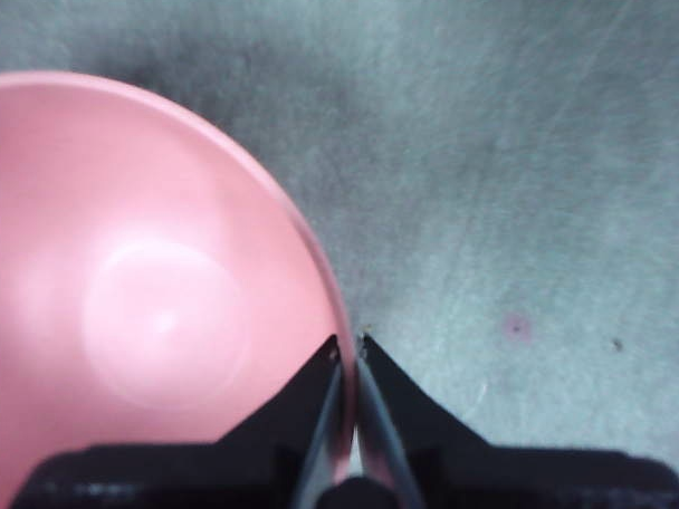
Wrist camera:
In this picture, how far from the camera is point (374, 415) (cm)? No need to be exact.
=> Approximately 10 cm.
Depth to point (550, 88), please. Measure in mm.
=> Approximately 187 mm.
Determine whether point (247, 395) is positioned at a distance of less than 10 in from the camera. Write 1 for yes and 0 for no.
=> 1
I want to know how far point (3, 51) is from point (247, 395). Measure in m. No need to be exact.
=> Approximately 0.16 m.
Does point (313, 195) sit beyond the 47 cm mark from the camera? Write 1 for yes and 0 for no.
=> 0
